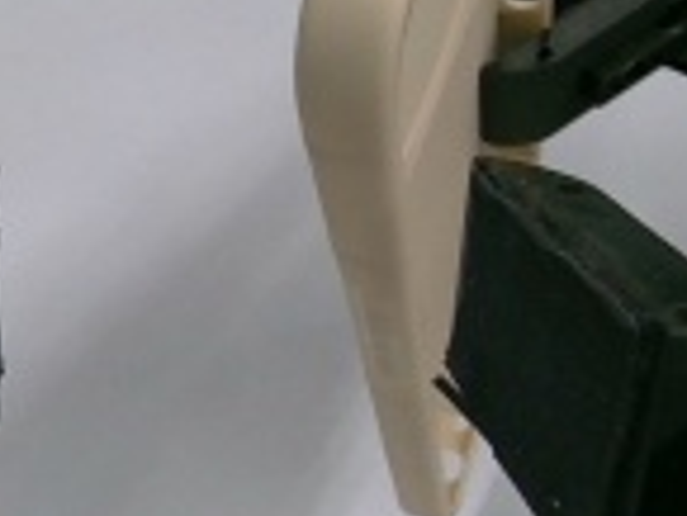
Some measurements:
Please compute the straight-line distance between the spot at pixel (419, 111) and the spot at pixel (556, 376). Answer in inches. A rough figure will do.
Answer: 3 inches.
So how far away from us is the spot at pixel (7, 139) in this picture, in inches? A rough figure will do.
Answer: 14 inches.
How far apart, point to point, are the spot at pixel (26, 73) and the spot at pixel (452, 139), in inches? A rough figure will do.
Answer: 10 inches.
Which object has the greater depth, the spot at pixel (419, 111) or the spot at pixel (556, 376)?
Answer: The spot at pixel (419, 111).
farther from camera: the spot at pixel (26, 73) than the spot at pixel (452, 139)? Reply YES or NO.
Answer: YES.
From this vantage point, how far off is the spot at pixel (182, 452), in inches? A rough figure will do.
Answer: 12 inches.
